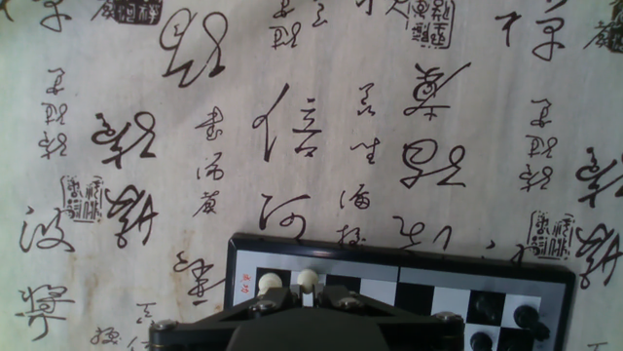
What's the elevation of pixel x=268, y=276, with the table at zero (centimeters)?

1.6 cm

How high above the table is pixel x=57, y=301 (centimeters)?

0.0 cm

